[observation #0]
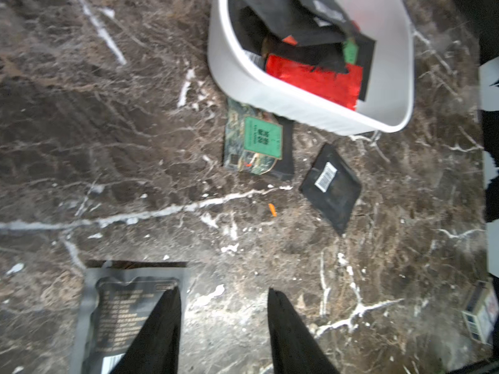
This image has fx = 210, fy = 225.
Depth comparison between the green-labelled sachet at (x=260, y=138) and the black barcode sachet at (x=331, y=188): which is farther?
black barcode sachet

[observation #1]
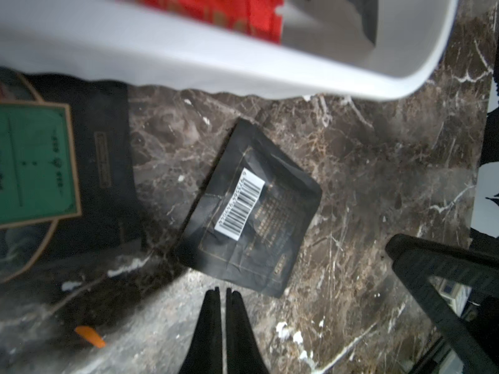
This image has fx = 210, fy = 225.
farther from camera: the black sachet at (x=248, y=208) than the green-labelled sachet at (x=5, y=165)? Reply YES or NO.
YES.

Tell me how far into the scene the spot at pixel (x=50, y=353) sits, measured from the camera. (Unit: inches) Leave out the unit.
3.0

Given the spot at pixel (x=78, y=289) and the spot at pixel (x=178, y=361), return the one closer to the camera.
spot at pixel (x=78, y=289)

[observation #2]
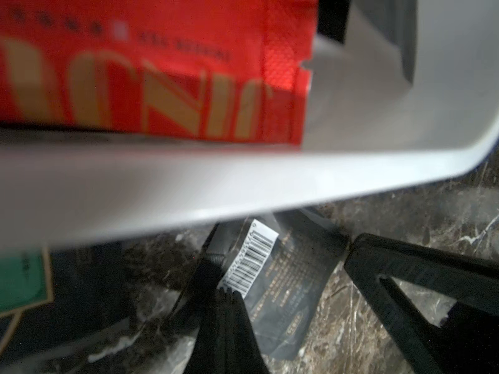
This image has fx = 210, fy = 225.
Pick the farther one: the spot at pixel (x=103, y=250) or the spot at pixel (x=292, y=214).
spot at pixel (x=292, y=214)

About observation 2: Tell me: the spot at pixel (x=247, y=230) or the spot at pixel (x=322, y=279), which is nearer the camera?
spot at pixel (x=247, y=230)

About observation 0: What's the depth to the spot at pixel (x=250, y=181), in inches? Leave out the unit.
8.9

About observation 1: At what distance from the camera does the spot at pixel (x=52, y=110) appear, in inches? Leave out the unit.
2.5

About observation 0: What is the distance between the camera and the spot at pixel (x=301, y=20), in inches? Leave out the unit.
7.3

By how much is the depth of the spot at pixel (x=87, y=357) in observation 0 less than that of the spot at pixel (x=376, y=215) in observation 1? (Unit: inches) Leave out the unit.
2.8

